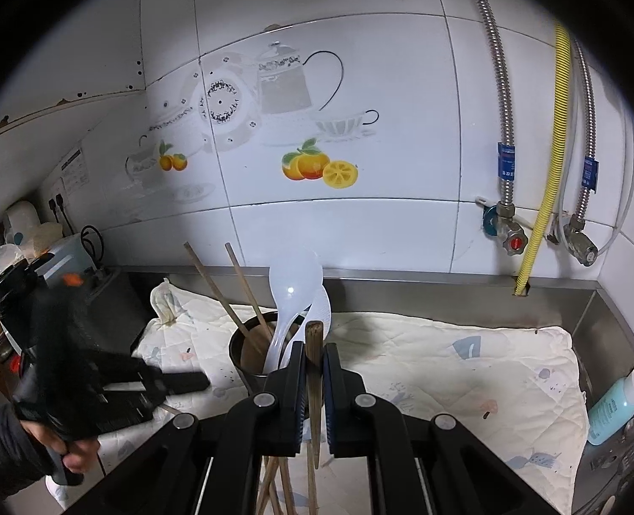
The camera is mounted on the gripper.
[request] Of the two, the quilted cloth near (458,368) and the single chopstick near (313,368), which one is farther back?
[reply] quilted cloth
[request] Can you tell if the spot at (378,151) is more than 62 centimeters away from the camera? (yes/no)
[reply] no
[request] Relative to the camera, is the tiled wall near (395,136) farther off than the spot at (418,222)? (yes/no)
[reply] no
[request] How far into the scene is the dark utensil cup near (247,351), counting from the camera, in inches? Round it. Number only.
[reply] 12
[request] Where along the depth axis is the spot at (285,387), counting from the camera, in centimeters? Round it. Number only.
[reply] 8
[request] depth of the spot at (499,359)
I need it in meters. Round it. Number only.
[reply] 0.30
